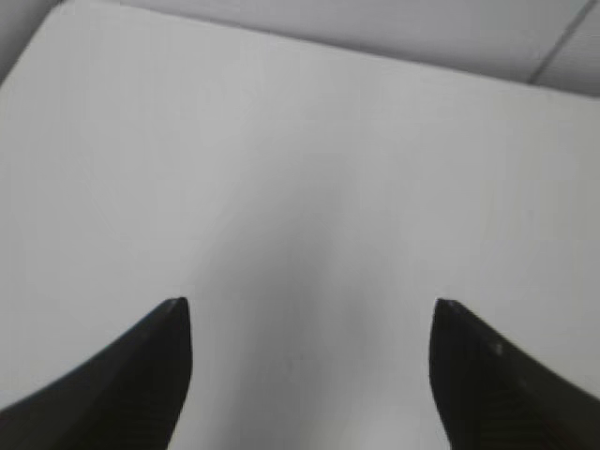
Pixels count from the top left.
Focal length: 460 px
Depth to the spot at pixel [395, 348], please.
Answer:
24.2 cm
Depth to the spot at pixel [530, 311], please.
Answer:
24.7 cm
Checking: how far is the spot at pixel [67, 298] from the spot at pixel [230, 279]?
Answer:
9.1 cm
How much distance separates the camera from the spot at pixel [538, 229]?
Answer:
26.7 cm
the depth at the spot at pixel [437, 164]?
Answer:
28.7 cm
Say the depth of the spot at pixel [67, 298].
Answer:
25.9 cm
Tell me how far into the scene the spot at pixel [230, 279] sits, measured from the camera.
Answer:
26.0 cm
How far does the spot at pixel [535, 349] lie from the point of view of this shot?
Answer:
24.0 cm
